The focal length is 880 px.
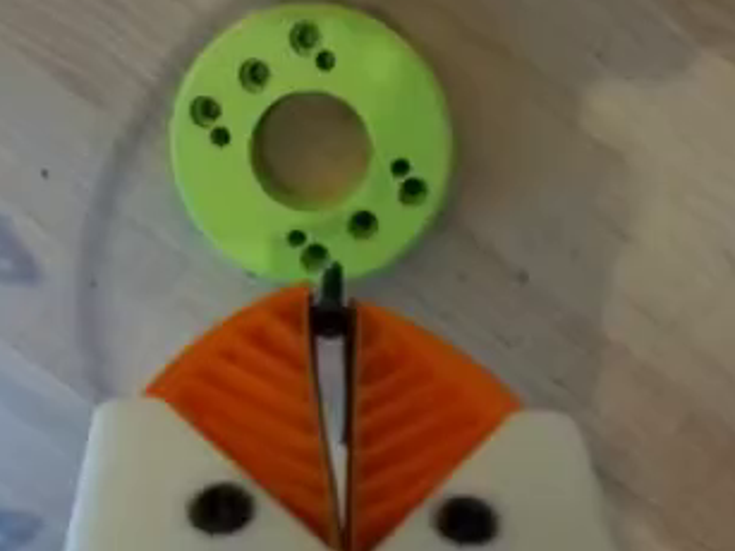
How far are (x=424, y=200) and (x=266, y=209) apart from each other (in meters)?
0.050

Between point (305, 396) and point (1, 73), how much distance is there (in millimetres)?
180

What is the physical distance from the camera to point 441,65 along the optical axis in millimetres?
282

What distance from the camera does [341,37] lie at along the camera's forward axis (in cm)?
26.0

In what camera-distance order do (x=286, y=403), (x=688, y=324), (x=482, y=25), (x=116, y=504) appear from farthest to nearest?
(x=688, y=324), (x=482, y=25), (x=286, y=403), (x=116, y=504)

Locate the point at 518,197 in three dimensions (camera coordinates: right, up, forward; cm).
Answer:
(5.0, 2.6, 29.5)

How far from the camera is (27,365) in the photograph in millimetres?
312

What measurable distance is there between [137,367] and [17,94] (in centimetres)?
10.2

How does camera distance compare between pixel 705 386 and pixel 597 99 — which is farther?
pixel 705 386

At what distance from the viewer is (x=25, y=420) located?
0.318m

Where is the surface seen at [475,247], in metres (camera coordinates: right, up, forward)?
(0.036, 0.009, 0.300)

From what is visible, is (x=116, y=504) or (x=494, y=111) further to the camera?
(x=494, y=111)

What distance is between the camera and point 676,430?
12.62 inches

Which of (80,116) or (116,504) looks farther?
(80,116)

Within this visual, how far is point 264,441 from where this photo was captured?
161mm

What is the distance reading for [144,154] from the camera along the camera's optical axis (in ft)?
0.951

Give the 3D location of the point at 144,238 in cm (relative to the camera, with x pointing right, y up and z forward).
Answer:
(-7.7, 1.3, 29.8)

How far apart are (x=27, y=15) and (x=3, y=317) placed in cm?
10.5

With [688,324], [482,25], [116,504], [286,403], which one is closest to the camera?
[116,504]

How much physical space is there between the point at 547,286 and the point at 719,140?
0.072m

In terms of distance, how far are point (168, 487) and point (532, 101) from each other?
0.189m

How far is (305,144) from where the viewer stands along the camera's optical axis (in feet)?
0.937

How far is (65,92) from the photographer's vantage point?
0.283 meters
